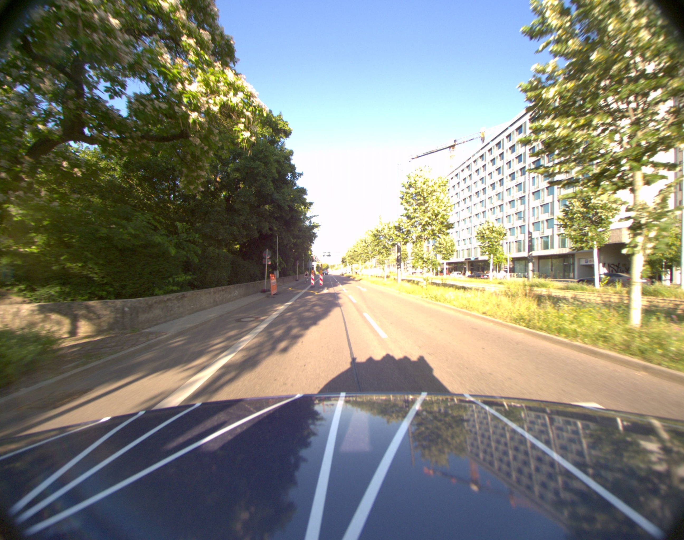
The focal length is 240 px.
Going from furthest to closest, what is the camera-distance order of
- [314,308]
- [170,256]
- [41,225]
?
[314,308] > [170,256] > [41,225]

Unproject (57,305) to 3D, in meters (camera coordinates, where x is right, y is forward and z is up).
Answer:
(-7.10, 5.97, -0.81)

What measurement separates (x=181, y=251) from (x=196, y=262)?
1024 mm

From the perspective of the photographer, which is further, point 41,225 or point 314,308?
point 314,308

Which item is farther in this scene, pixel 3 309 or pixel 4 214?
pixel 4 214

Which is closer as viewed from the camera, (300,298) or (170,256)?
(170,256)

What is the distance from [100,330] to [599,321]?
11.3 m

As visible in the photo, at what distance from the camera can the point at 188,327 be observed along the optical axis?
718 cm

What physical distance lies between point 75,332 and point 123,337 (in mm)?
850

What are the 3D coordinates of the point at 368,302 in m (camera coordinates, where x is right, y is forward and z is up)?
(1.24, 11.96, -1.46)

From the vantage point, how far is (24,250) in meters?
6.40

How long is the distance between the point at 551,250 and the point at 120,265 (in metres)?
53.5

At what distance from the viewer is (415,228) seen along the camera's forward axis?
15742 mm

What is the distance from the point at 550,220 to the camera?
4164 centimetres

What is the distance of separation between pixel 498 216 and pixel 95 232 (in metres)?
63.3

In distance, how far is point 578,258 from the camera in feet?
126

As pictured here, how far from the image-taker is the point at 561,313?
5.76 metres

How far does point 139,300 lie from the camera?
7465mm

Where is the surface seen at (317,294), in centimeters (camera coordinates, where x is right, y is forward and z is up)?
(-176, 1659, -150)

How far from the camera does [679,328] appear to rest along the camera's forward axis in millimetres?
5049

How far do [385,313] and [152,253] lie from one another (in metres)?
8.27

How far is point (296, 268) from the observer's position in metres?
39.8

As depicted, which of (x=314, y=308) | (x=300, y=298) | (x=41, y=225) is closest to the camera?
(x=41, y=225)
